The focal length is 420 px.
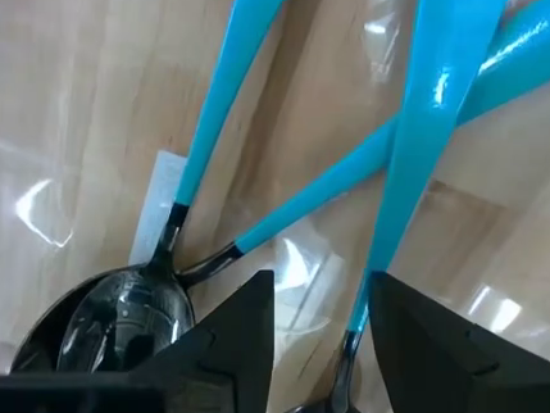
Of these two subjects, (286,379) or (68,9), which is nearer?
(68,9)

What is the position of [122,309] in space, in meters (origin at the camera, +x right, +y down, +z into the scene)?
(-0.040, 0.027, 0.109)

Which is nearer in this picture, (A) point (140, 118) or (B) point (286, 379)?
(A) point (140, 118)

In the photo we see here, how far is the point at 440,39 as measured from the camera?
0.083m

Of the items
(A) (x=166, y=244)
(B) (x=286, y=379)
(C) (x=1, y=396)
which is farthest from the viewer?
(B) (x=286, y=379)

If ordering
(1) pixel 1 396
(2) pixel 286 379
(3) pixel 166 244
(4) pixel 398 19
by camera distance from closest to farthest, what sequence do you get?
(1) pixel 1 396
(4) pixel 398 19
(3) pixel 166 244
(2) pixel 286 379

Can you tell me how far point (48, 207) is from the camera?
0.376ft

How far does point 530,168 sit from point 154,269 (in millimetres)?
102

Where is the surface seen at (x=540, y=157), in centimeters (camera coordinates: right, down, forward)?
(6.7, -1.2, 10.3)

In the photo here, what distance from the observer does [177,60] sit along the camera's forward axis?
0.318 ft

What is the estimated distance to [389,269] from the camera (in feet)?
0.391

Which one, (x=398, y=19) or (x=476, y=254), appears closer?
(x=398, y=19)

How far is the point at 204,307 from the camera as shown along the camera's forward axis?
0.128m

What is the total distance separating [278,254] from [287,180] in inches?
0.90

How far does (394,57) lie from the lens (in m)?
0.094

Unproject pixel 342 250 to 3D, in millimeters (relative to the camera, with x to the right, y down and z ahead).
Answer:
(19, 13, 117)

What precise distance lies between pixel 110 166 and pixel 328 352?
0.087 meters

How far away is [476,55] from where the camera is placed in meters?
0.083

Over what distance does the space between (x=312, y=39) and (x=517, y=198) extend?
68 mm

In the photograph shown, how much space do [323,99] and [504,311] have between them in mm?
86

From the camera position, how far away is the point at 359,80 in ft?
0.317

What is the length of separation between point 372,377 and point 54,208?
0.367 feet

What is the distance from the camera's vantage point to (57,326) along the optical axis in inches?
4.31
